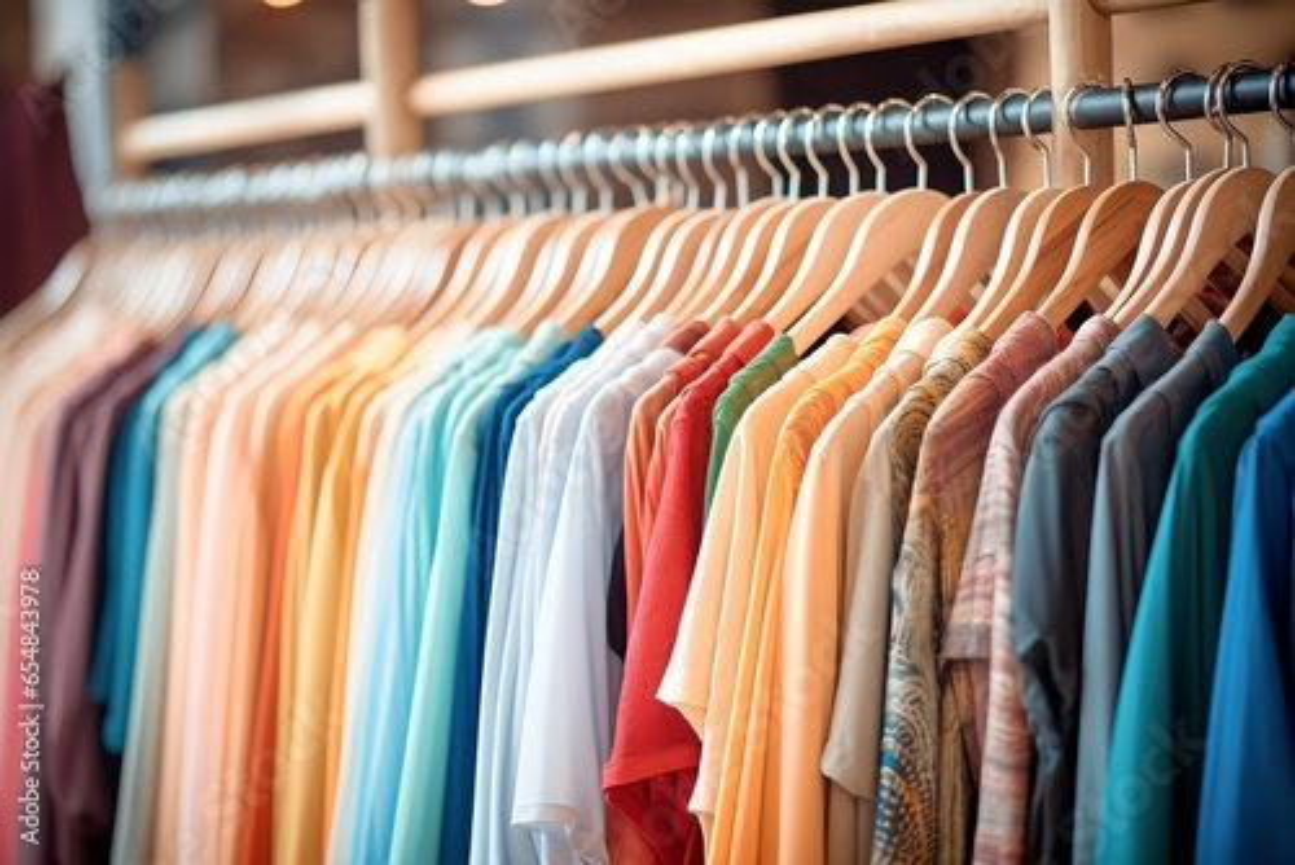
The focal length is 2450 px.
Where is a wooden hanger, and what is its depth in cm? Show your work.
Location: (1208, 218)
Endpoints: (1164, 325), (1252, 66)
Span in pixels = sqrt((1252 - 1164)^2 + (325 - 66)^2) = 274 px
Physical span: about 25.3 cm
Depth = focal length * physical span / span in pixels = 2450 * 25.3 / 274 = 226.2 cm
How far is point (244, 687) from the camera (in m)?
2.668
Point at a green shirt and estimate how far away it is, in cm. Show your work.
Location: (744, 400)
Endpoints: (705, 514), (783, 335)
Span in pixels = sqrt((783 - 705)^2 + (514 - 335)^2) = 195 px
Physical span: about 18.3 cm
Depth = focal length * physical span / span in pixels = 2450 * 18.3 / 195 = 229.9 cm
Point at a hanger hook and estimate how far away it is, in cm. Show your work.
Location: (1169, 128)
Endpoints: (1166, 78), (1190, 179)
Span in pixels = sqrt((1190 - 1166)^2 + (179 - 78)^2) = 104 px
Physical span: about 9.8 cm
Depth = focal length * physical span / span in pixels = 2450 * 9.8 / 104 = 230.9 cm
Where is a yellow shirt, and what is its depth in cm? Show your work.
Location: (731, 571)
Endpoints: (690, 804), (835, 337)
Span in pixels = sqrt((835 - 690)^2 + (804 - 337)^2) = 489 px
Physical span: about 44.4 cm
Depth = focal length * physical span / span in pixels = 2450 * 44.4 / 489 = 222.5 cm
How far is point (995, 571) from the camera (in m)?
2.067
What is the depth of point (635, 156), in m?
2.821
